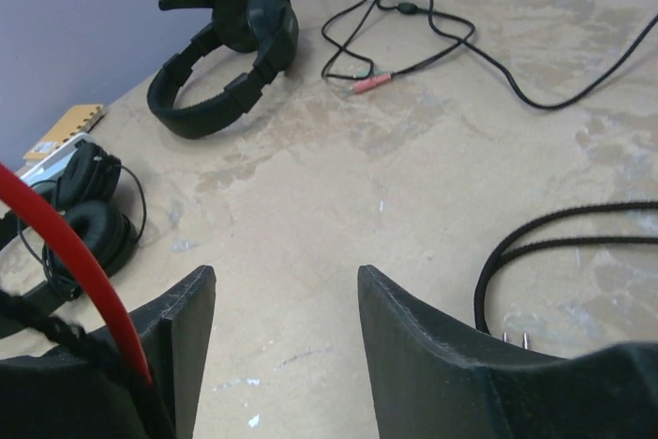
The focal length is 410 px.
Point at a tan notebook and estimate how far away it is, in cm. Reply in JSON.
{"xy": [82, 116], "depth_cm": 53.1}
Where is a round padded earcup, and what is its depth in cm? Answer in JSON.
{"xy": [231, 22], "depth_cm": 45.3}
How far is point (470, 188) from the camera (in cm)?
26.2
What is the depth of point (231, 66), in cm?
48.4
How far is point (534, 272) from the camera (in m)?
0.216
